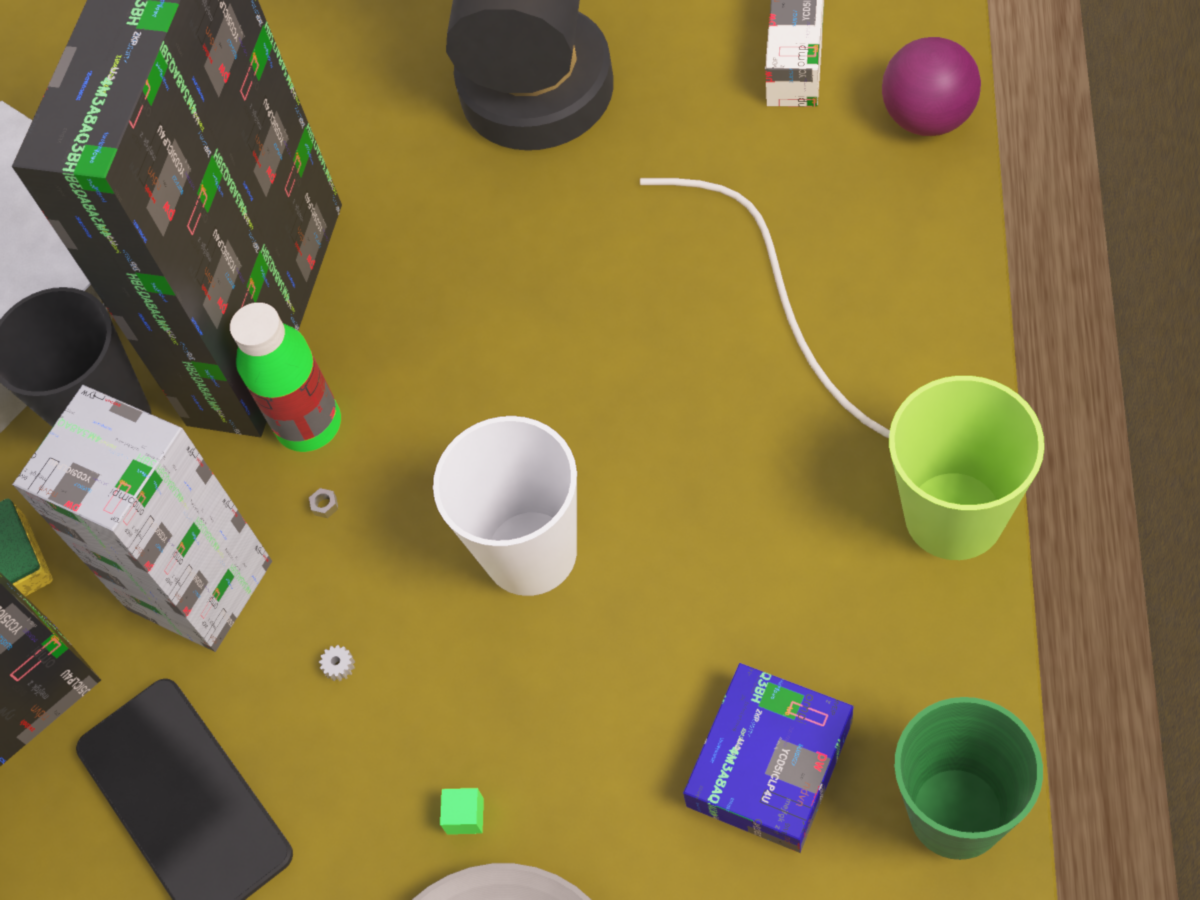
[request] What's the camera depth reading for the nut at (320, 497)?
(A) 21.6 inches
(B) 44.5 inches
[reply] B
[request] How long would a straight line from point (299, 387) to the nut at (320, 497) be?
(A) 1.7 inches
(B) 3.2 inches
(C) 0.9 inches
[reply] B
[request] does the box at (183, 187) exceed 70 inches in distance from the camera
(A) No
(B) Yes
[reply] A
